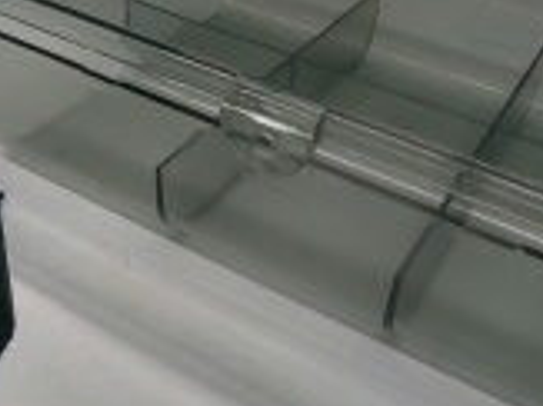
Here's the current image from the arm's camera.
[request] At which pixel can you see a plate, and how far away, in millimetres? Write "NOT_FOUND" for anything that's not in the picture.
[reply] NOT_FOUND
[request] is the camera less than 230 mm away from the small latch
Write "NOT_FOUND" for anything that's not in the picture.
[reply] Yes
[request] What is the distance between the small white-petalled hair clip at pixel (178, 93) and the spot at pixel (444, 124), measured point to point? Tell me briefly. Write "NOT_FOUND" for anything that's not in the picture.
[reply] NOT_FOUND
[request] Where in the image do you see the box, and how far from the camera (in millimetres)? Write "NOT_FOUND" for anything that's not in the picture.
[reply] (381, 44), 246 mm
